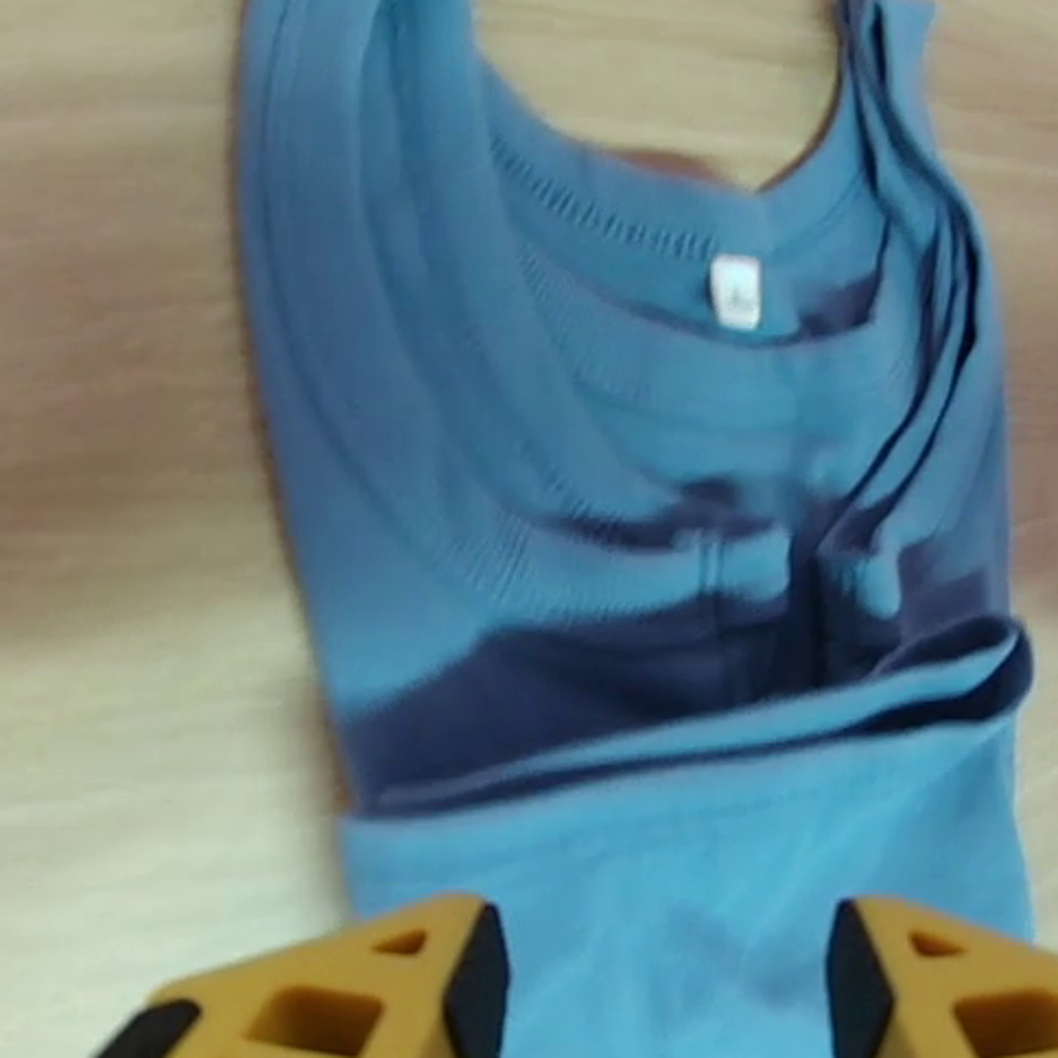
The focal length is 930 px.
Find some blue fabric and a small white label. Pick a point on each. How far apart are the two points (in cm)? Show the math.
Blue fabric: pixel (676, 656), depth ≈ 18.9 cm
Small white label: pixel (737, 278), depth ≈ 20.5 cm
Difference in the image plane ≈ 8.3 cm
Depth difference = 20.5 - 18.9 = 1.6 cm
Total distance = √(difference in the image plane² + depth difference²) = √(8.3² + 1.6²) = 8.5 cm
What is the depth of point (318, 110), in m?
0.161
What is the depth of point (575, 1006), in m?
0.158
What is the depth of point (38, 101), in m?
0.138
